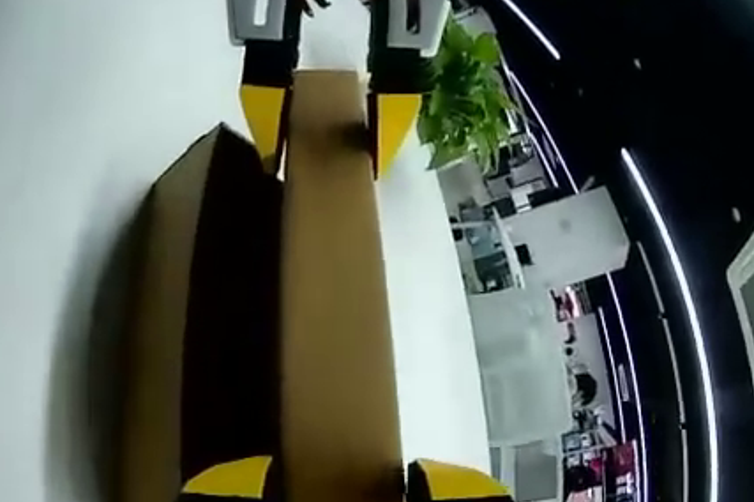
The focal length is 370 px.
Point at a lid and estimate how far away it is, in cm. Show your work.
Pixel: (339, 379)
Edge pixels: (281, 373), (394, 368)
Apparent span = sqrt((394 - 281)^2 + (373 - 368)^2) = 113 px
Physical span ≈ 3.6 cm
Depth = focal length * physical span / apparent span = 370 * 3.6 / 113 = 11.8 cm
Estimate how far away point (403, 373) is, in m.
0.556
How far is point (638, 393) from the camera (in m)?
4.026
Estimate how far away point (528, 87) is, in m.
4.929
